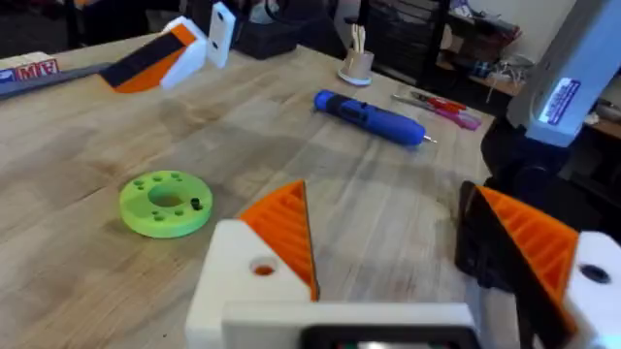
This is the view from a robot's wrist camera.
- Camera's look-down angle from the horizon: 34 deg
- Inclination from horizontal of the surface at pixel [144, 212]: 4 deg
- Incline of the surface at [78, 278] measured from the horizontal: 0 deg
